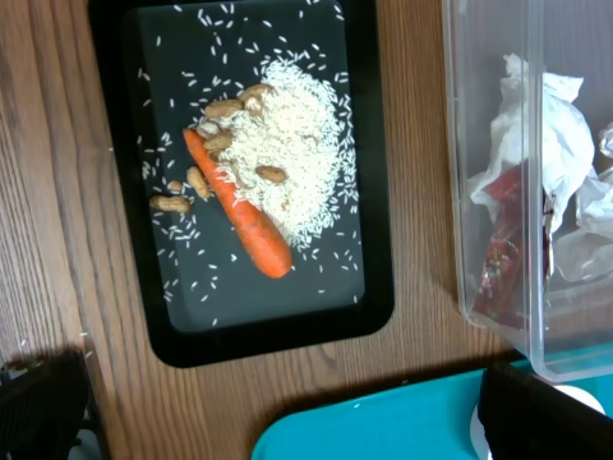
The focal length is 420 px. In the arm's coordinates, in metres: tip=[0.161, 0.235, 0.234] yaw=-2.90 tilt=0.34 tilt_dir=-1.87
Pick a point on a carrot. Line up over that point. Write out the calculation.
Carrot: pixel (264, 244)
Where the gripper would land: (228, 225)
Offset right in the image ≈ 0.026 m
Offset up in the image ≈ -0.013 m
Image right, in the arm's axes = (cos(yaw), sin(yaw)) = (cos(-2.90), sin(-2.90)) = (-0.971, -0.239)
Image up, in the arm's axes = (-sin(yaw), cos(yaw)) = (0.239, -0.971)
Move = offset right × image right + offset up × image up = 0.026 × (-0.971, -0.239) + (-0.013) × (0.239, -0.971) = (-0.028, 0.006) m
New position = tip + move = (0.161, 0.235) + (-0.028, 0.006) = (0.133, 0.241) m
Length of the move = √((-0.028)² + 0.006²) = 0.029 m
Lined up before the move (within 0.02 m)? 0.029 ≥ 0.02, so no
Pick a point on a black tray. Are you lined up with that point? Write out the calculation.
Black tray: pixel (330, 304)
Where the gripper would land: (228, 225)
Offset right in the image ≈ 0.086 m
Offset up in the image ≈ -0.071 m
Image right, in the arm's axes = (cos(yaw), sin(yaw)) = (cos(-2.90), sin(-2.90)) = (-0.971, -0.239)
Image up, in the arm's axes = (-sin(yaw), cos(yaw)) = (0.239, -0.971)
Move = offset right × image right + offset up × image up = 0.086 × (-0.971, -0.239) + (-0.071) × (0.239, -0.971) = (-0.100, 0.048) m
New position = tip + move = (0.161, 0.235) + (-0.100, 0.048) = (0.061, 0.283) m
Length of the move = √((-0.100)² + 0.048²) = 0.111 m
Lined up (within 0.02 m)? 0.111 ≥ 0.02, so no
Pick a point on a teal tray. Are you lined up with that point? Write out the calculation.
Teal tray: pixel (406, 422)
Where the gripper would land: (228, 225)
Offset right in the image ≈ 0.165 m
Offset up in the image ≈ -0.191 m
Image right, in the arm's axes = (cos(yaw), sin(yaw)) = (cos(-2.90), sin(-2.90)) = (-0.971, -0.239)
Image up, in the arm's axes = (-sin(yaw), cos(yaw)) = (0.239, -0.971)
Move = offset right × image right + offset up × image up = 0.165 × (-0.971, -0.239) + (-0.191) × (0.239, -0.971) = (-0.206, 0.146) m
New position = tip + move = (0.161, 0.235) + (-0.206, 0.146) = (-0.045, 0.381) m
Length of the move = √((-0.206)² + 0.146²) = 0.252 m
Lined up (within 0.02 m)? 0.252 ≥ 0.02, so no
